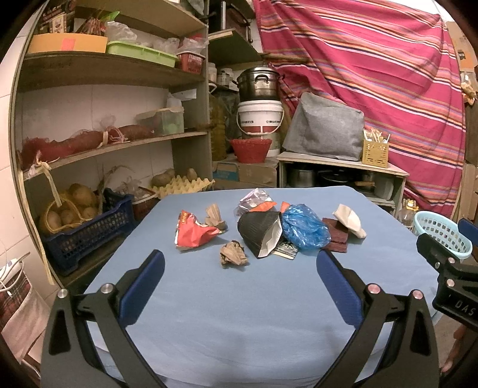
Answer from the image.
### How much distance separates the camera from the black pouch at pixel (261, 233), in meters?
0.315 meters

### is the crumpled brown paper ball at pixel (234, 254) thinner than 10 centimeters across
yes

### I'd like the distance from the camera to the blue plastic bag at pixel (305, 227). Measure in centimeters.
32.6 centimeters

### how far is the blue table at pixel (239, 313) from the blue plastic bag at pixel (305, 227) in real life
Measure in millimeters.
195 millimeters

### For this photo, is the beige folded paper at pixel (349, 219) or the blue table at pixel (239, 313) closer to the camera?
the blue table

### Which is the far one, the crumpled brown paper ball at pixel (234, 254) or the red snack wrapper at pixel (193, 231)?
the red snack wrapper

